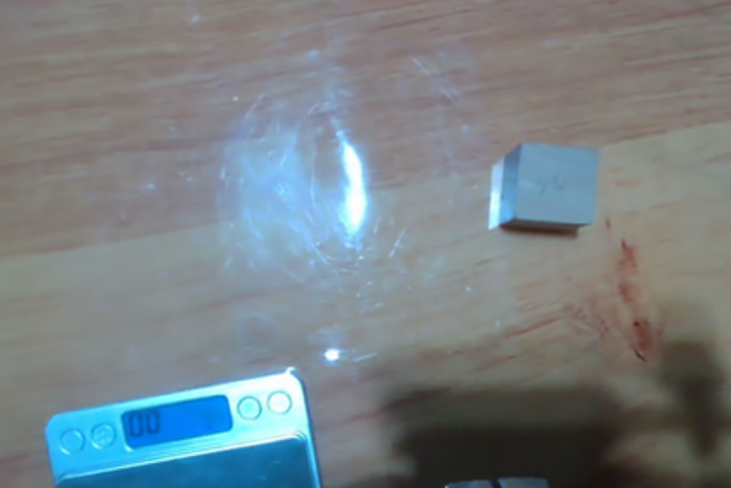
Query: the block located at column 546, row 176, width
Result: The real width of the block located at column 546, row 176 is roughly 3.2 cm.
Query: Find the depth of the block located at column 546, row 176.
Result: From the lens, the block located at column 546, row 176 is about 30.9 cm away.
